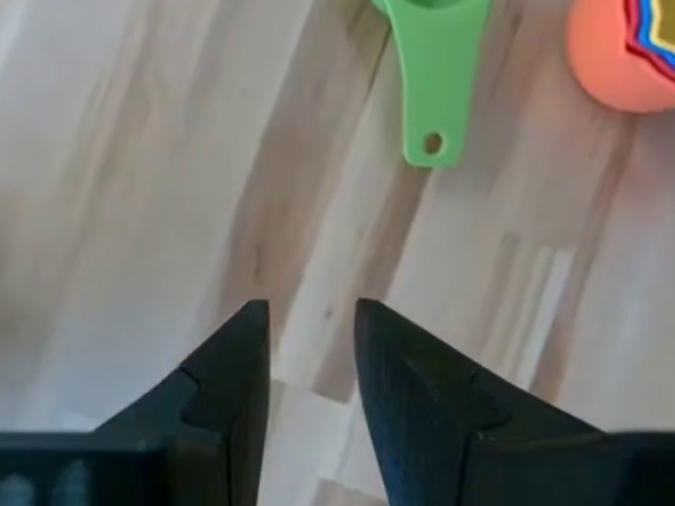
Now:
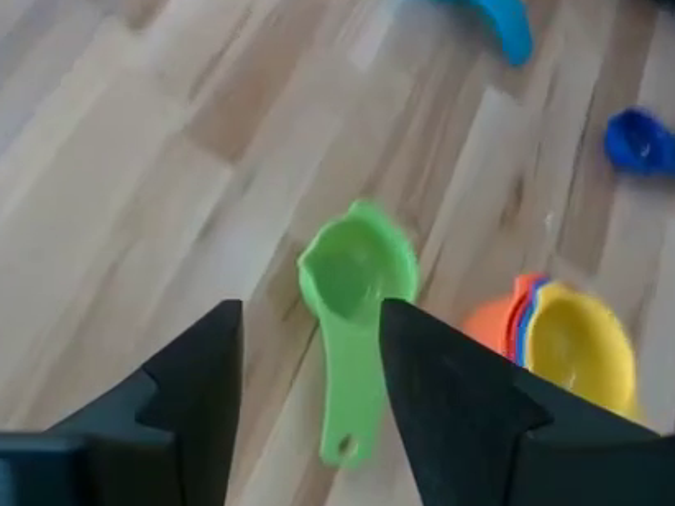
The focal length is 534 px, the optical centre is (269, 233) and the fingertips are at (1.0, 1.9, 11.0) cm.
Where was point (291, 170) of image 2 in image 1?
out of view
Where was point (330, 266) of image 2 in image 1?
out of view
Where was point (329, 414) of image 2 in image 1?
[407, 115]
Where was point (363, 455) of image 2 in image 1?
[452, 153]
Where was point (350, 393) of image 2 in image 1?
[430, 92]
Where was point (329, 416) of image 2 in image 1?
[407, 117]
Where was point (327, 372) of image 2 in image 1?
[402, 76]
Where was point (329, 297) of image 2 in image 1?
out of view
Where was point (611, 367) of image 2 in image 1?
out of view
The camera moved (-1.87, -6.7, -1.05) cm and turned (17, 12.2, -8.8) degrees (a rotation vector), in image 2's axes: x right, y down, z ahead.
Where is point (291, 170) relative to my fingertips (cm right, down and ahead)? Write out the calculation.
In image 1: out of view, so can't triangulate
Depth by eye ~ 33.6 cm
Right of the camera = (x - centre x) * depth / focal length = (291 - 269) * 33.6 / 534 = 1.4 cm
Down from the camera = (y - centre y) * depth / focal length = (170 - 233) * 33.6 / 534 = -4.0 cm
Offset = (right, down, depth) - fingertips = (1.4, -4.0, 33.6) - (1.0, 1.9, 11.0) = (0.4, -5.9, 22.6) cm
Would closing now pinch that exact spot? no
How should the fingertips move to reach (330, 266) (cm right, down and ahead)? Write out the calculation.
In image 1: out of view, so can't triangulate
Depth by eye ~ 31.8 cm
Right of the camera = (x - centre x) * depth / focal length = (330 - 269) * 31.8 / 534 = 3.6 cm
Down from the camera = (y - centre y) * depth / focal length = (266 - 233) * 31.8 / 534 = 2.0 cm
Offset = (right, down, depth) - fingertips = (3.6, 2.0, 31.8) - (1.0, 1.9, 11.0) = (2.6, 0.1, 20.8) cm
Would closing now pinch that exact spot? no
